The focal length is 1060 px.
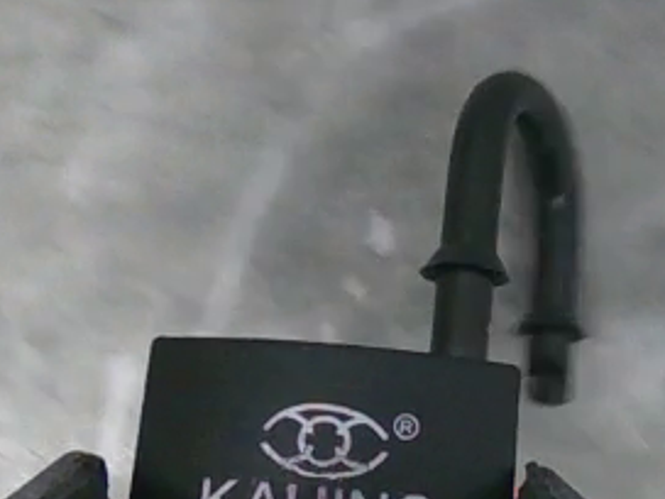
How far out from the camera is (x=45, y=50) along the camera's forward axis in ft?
0.632

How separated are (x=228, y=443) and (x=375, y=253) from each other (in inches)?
2.73

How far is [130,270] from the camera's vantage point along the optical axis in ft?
0.655

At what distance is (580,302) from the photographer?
0.646ft

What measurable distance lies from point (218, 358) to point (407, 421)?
0.026 metres

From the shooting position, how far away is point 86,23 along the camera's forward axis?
19.1 cm

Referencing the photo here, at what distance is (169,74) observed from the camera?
0.192 m

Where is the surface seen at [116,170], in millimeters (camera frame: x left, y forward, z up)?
(39, 196, 14)

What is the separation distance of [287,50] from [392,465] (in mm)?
86

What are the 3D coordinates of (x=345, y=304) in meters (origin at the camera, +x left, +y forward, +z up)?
(-0.003, 0.199, -0.011)

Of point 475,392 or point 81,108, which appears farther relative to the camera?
point 81,108

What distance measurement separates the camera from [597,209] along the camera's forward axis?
0.635 ft

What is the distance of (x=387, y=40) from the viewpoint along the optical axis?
7.47 inches

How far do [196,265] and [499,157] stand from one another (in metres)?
0.065

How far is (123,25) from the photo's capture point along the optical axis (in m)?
0.191

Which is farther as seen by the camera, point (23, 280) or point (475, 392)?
point (23, 280)

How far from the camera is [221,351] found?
5.49 inches

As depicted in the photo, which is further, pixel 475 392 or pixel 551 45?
pixel 551 45

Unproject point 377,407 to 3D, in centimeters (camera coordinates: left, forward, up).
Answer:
(-0.6, 13.6, -2.1)

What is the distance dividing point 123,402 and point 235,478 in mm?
76
